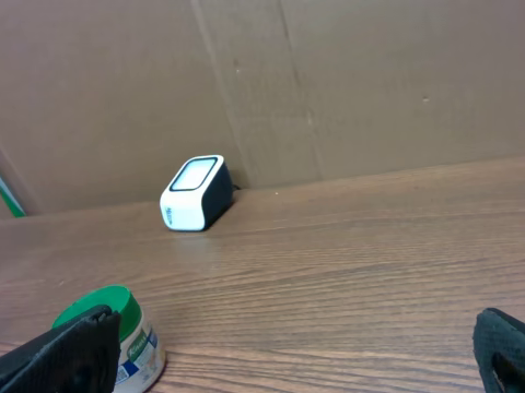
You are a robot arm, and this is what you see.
Prompt: If this photo were printed and then turned round through a half circle, which side would the green lid at (113, 295) be on, left or right?
Response: Right.

Prompt: Which way, left or right, is the wrong direction to pan the camera to centre the jar at (141, 356)?
Response: Right.

Prompt: Which side of the gripper, right or left, faces away from the green lid at (113, 295) in the camera image?
Response: Right.

Prompt: With pixel columns counted from the left edge, is the centre column minus the jar at (141, 356)'s column positive or negative?
Response: Positive.

